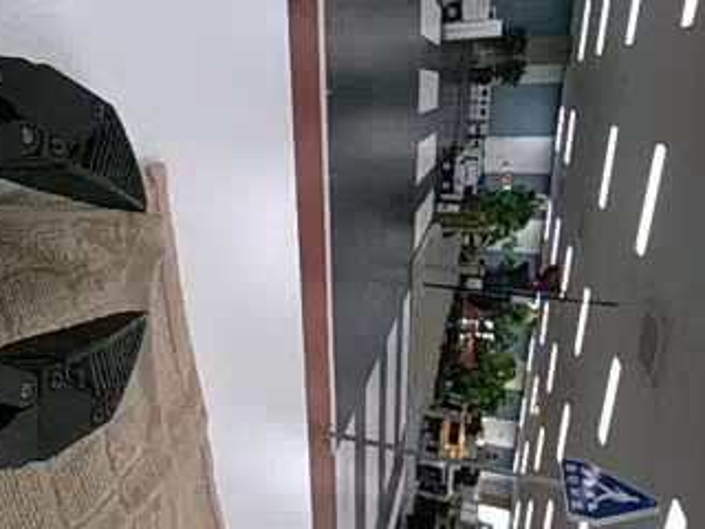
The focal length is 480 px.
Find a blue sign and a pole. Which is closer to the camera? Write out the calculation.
Blue sign: at (606, 501), depth ≈ 271.9 cm
Pole: at (470, 463), depth ≈ 304.8 cm
Depths: 271.9 < 304.8
Closer to the camera: blue sign
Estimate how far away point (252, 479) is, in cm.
41.5
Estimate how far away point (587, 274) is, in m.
8.281
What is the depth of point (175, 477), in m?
0.282
